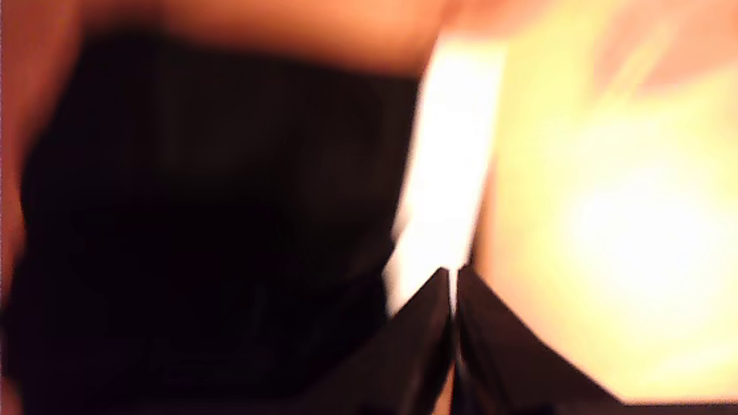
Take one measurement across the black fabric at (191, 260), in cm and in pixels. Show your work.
True span ~ 14.4 cm
Edge pixels: (29, 237), (383, 288)
Span in pixels = sqrt((383 - 29)**2 + (288 - 237)**2) = 358 px
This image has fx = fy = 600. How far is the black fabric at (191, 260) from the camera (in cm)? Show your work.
Distance from the camera = focal length * true span / span in pixels = 600 * 14.4 / 358 = 24.1 cm
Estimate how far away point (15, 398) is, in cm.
23.6
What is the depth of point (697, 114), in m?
0.236
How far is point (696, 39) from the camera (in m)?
0.238
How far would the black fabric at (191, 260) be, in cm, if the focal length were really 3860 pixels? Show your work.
Distance from the camera = focal length * true span / span in pixels = 3860 * 14.4 / 358 = 155.3 cm
